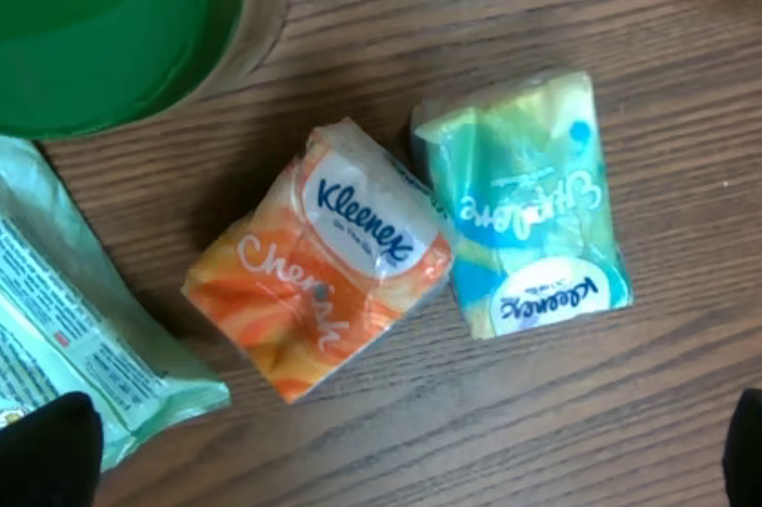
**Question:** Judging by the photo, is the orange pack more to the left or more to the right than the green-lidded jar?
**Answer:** right

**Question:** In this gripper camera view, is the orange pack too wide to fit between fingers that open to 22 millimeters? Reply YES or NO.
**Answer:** YES

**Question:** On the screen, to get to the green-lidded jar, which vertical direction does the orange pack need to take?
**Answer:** up

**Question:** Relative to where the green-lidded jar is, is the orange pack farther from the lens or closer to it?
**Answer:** farther

